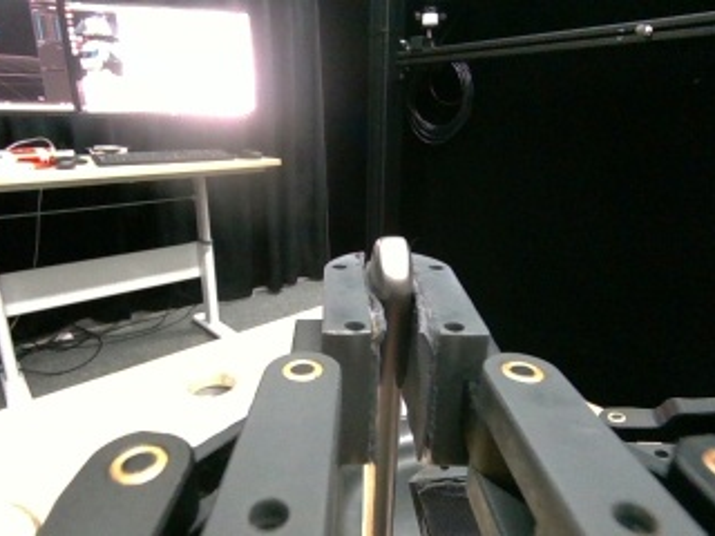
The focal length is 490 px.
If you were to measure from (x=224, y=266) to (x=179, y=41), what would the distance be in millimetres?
1020

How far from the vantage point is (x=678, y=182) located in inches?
40.55

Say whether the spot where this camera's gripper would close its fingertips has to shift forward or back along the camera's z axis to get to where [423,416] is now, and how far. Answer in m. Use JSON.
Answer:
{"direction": "back", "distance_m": 0.029}

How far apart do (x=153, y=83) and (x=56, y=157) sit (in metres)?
0.470

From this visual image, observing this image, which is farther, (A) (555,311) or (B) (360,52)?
(B) (360,52)

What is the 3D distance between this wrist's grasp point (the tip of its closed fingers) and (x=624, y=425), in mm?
91

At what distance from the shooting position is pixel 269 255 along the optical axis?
8.053 ft

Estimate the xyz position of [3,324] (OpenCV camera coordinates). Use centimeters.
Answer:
(-113.9, 18.4, 149.9)

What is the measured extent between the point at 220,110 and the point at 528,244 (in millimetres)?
1193

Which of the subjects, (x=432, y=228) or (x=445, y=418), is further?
(x=432, y=228)

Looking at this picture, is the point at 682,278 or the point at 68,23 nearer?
the point at 682,278

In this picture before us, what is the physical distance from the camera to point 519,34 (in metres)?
1.218

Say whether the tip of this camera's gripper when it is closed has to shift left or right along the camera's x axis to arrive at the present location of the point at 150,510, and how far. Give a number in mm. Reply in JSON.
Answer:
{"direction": "left", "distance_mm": 26}

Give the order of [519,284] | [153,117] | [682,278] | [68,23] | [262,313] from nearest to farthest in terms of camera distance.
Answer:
[682,278] → [519,284] → [68,23] → [153,117] → [262,313]

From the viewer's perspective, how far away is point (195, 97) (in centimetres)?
171.8

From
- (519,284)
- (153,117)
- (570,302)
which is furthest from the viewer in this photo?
(153,117)

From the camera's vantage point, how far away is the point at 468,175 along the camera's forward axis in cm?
142.0

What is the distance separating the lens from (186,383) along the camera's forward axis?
483 millimetres

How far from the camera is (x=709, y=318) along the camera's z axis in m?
1.020

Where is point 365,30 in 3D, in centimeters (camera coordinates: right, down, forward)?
(2.1, -68.2, 139.0)

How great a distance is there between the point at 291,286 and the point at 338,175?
1210 millimetres

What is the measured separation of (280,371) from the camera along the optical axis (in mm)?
70

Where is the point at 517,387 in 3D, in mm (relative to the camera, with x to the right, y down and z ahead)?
(23, 17, 70)

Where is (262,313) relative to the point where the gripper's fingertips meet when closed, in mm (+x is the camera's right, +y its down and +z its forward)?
(-450, 207, 2138)

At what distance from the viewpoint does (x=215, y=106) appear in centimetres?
176.4

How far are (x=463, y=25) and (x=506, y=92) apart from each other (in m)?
0.229

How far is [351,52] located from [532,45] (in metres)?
0.498
